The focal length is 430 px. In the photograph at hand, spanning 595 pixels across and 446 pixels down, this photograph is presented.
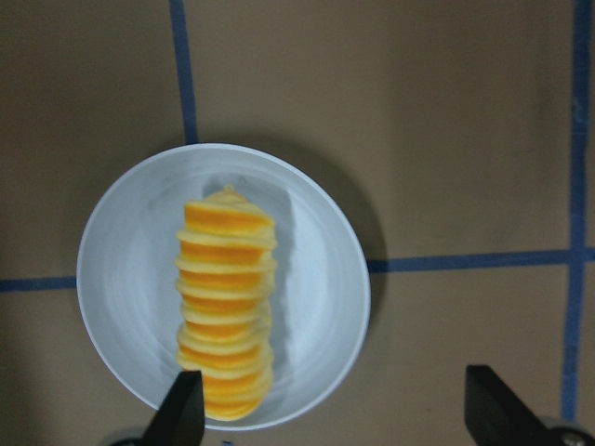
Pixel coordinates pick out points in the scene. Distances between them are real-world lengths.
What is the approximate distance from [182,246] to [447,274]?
172mm

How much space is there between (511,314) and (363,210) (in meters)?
0.121

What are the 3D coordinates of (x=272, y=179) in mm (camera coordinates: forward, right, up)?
(285, -18, 29)

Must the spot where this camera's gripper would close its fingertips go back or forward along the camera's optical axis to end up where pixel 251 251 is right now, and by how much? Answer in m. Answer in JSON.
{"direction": "forward", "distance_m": 0.097}

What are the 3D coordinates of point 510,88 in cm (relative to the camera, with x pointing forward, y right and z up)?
(26.1, 12.8, 8.1)

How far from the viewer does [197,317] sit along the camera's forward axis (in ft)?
0.827

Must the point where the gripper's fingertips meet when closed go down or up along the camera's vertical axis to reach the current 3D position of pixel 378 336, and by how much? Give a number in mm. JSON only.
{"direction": "down", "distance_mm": 23}

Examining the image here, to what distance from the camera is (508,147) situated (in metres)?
0.268

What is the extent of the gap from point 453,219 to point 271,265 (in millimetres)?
121

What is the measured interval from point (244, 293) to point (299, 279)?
5.4cm

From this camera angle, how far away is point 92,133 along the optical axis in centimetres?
30.4

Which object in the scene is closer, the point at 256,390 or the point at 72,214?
the point at 256,390

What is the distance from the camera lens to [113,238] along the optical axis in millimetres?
304

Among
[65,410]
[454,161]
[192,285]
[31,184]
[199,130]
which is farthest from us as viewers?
[65,410]

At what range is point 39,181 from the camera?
12.46 inches

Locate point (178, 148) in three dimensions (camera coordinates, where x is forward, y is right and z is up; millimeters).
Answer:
(272, -76, 47)

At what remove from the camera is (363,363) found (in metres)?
0.311

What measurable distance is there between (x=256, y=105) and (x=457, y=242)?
16.0 centimetres

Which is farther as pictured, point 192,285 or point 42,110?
point 42,110

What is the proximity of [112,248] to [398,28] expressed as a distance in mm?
240

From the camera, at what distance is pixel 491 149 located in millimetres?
269

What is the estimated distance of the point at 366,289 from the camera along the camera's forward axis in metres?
0.274

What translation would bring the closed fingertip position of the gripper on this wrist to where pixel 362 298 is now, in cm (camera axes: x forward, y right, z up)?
(11.9, 2.9, 0.9)

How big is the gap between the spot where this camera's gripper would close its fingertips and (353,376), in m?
0.165

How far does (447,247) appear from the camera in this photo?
0.934ft

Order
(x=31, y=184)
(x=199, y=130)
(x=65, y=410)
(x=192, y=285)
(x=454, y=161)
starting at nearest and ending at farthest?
(x=192, y=285) → (x=454, y=161) → (x=199, y=130) → (x=31, y=184) → (x=65, y=410)

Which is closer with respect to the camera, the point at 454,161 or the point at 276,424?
the point at 454,161
